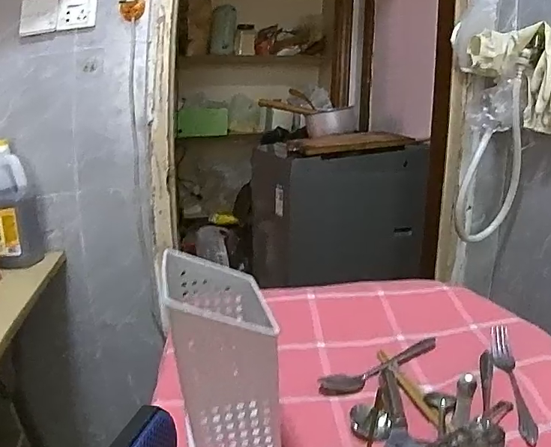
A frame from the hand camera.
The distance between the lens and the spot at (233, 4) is 2.15m.
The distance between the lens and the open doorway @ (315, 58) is 2.27m.
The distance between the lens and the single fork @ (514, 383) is 0.42m.
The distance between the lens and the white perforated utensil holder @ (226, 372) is 0.31m.
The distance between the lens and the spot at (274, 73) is 2.27m.
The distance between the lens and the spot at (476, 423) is 0.36m.
